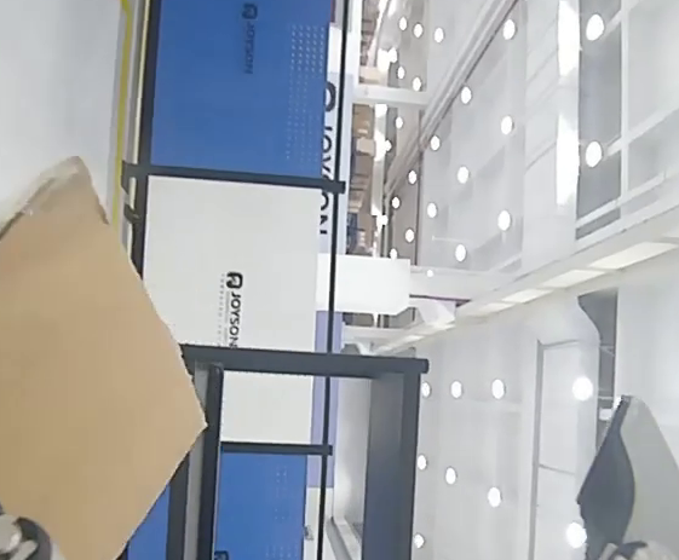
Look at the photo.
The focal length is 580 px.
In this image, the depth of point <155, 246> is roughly 10.1 ft.
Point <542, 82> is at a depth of 18.7 ft.
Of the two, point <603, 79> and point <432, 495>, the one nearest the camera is point <603, 79>.
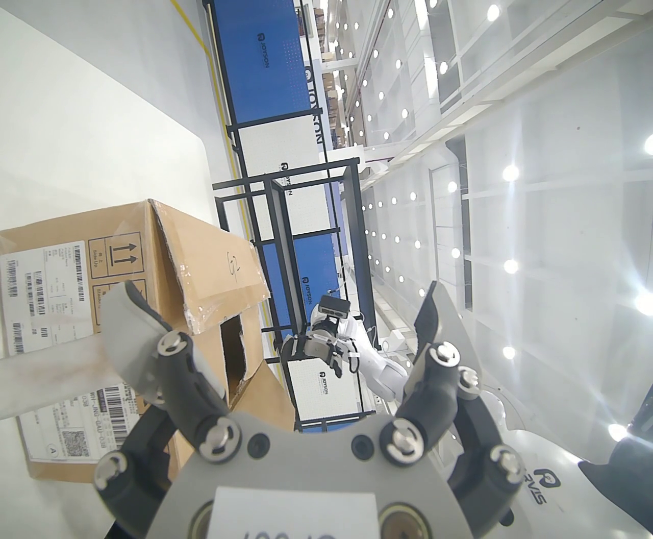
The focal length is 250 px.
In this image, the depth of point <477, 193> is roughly 14.9 ft.
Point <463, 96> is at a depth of 13.6 ft.
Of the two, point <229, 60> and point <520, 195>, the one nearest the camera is point <229, 60>.
